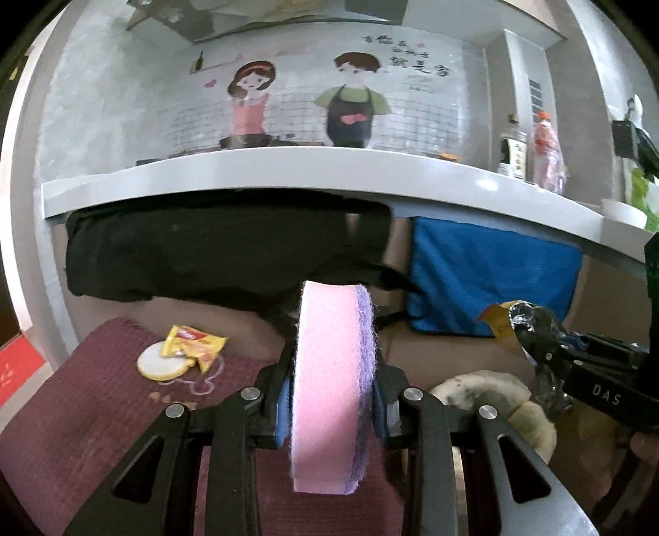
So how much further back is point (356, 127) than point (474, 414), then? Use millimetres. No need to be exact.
688
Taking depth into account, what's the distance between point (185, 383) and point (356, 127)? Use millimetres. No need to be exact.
869
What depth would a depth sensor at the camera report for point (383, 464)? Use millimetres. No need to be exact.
242
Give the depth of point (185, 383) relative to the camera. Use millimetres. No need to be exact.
330
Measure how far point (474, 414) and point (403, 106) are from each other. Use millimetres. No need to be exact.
938
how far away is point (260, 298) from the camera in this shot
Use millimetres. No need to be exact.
341
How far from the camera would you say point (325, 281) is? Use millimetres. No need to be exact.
336
